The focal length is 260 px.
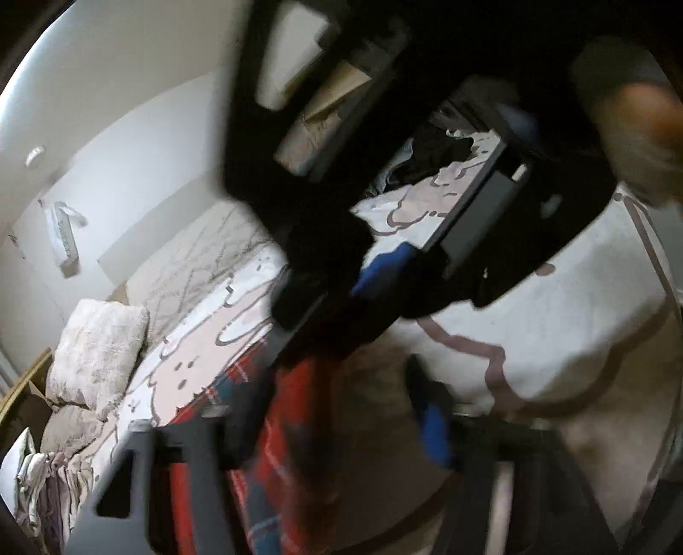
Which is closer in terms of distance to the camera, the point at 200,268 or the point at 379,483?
the point at 379,483

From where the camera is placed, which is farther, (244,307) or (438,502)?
(244,307)

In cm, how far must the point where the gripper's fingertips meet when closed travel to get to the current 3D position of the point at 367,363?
9.6

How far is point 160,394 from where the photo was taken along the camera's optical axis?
1.302 ft

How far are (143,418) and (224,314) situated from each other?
0.290 meters

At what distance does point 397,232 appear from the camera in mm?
397

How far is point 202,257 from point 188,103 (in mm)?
988

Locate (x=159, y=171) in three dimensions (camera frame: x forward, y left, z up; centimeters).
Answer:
(96.1, 87.0, 59.4)

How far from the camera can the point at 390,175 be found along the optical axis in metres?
0.575

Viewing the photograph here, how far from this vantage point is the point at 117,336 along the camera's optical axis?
558 millimetres

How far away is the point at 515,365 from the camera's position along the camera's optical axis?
0.144 m

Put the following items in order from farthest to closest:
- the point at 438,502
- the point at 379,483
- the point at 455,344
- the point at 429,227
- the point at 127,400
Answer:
the point at 127,400 → the point at 429,227 → the point at 455,344 → the point at 379,483 → the point at 438,502

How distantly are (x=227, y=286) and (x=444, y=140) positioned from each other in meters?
0.691

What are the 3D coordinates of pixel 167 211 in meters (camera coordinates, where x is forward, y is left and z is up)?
(1.027, 0.816, 0.389)

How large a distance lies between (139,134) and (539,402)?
1.583m

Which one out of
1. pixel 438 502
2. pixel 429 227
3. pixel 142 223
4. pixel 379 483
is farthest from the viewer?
pixel 142 223

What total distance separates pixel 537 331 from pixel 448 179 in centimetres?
41.4

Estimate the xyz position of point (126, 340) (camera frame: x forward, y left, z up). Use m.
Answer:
(0.575, 0.615, -0.140)

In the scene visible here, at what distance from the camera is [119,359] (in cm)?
53.2

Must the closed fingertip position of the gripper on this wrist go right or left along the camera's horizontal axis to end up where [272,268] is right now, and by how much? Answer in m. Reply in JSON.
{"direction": "left", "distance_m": 0.151}

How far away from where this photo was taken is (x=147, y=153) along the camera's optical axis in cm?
89.9

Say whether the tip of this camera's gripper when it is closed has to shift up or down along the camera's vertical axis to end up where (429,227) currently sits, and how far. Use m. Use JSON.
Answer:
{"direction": "up", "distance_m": 0.129}

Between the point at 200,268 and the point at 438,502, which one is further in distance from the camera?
the point at 200,268

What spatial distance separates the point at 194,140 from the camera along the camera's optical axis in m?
1.035

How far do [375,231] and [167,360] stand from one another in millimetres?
540

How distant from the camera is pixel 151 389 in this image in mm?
436

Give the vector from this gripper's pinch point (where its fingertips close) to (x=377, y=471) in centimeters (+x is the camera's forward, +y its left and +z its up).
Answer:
(0.8, -2.6, -7.9)
